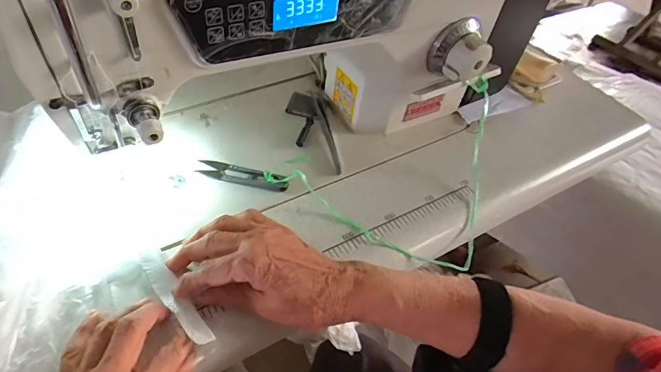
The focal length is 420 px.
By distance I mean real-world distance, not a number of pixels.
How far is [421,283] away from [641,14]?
3.694ft

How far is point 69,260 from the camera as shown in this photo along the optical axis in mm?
343

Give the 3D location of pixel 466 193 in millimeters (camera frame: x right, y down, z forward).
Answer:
(139, 7, 441)

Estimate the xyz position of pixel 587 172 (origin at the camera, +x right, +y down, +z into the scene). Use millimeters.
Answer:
(315, -18, 539)

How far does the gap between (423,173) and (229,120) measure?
0.228m

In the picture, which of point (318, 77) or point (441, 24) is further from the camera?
point (318, 77)

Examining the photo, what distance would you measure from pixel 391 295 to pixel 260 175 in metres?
0.185

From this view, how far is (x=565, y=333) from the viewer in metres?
0.302

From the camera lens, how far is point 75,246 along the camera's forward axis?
0.351 m

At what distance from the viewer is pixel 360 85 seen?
44.2cm

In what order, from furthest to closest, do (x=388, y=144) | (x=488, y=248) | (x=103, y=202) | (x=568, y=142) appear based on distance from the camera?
(x=488, y=248) > (x=568, y=142) > (x=388, y=144) > (x=103, y=202)

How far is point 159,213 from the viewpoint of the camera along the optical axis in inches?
15.66

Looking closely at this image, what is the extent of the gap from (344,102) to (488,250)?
2.616 feet

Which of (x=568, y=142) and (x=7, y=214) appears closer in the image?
(x=7, y=214)

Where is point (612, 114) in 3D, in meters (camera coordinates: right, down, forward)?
(0.349, -0.090, 0.542)

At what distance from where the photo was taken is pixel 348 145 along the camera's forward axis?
1.534 ft

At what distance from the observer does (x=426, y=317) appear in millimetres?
316

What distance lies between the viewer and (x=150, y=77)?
0.293m

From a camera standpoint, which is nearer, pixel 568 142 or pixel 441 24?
pixel 441 24

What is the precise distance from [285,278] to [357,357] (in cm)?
29.7

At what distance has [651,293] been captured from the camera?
0.667 meters

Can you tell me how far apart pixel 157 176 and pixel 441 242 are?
29.0cm

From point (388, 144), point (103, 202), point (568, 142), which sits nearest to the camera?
point (103, 202)
